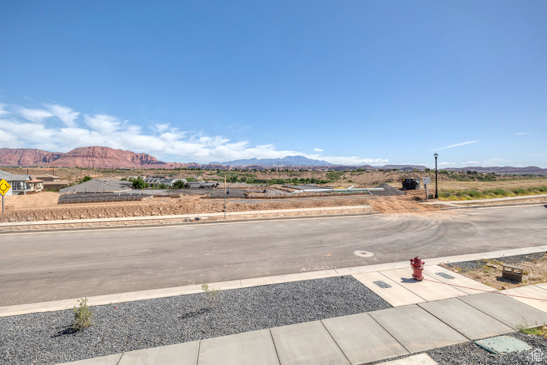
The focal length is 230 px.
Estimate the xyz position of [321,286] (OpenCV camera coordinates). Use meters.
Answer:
(1.49, 3.20, 7.26)

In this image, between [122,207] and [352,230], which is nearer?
[352,230]

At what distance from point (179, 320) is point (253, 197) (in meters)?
26.3

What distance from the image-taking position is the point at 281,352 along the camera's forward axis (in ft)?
14.7

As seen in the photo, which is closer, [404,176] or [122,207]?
[122,207]

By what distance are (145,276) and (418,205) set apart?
25453mm

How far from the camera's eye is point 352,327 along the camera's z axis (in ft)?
17.1

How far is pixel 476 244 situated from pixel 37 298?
696 inches

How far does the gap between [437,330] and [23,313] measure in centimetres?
1011

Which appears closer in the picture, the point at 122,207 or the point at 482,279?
the point at 482,279

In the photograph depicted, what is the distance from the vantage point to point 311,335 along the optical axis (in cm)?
493

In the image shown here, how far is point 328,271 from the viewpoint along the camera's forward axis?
28.1 ft

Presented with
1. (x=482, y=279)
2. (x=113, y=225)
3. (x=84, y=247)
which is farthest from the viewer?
(x=113, y=225)

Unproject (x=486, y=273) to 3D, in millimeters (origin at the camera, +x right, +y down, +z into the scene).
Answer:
(7305, 3130, 8055)

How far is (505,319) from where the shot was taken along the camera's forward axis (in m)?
5.39

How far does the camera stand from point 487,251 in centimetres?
1053

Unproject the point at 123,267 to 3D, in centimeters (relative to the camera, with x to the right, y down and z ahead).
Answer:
(-594, 335, 930)

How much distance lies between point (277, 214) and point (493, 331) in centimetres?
1529

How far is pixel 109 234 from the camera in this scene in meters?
14.4

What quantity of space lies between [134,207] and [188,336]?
67.4 feet

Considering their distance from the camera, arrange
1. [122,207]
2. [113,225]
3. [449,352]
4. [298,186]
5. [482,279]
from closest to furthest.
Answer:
[449,352]
[482,279]
[113,225]
[122,207]
[298,186]

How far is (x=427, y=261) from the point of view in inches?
369

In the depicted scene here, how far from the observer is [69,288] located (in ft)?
25.0
